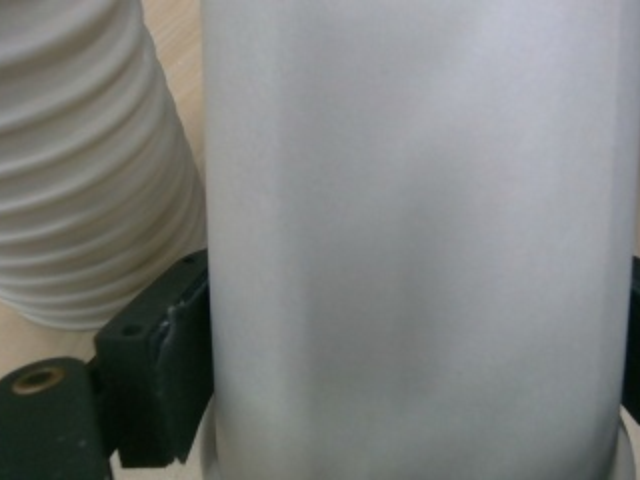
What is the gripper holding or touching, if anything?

The gripper is holding a smooth, pale grey or white object between its jaws.

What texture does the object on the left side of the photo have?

Rounded horizontal ridges

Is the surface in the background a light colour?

Yes, it's light.

checking depth order, the spot at (67, 85) or the spot at (147, 319) nearer the camera?

The spot at (147, 319).

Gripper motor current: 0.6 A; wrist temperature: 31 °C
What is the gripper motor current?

0.6 A

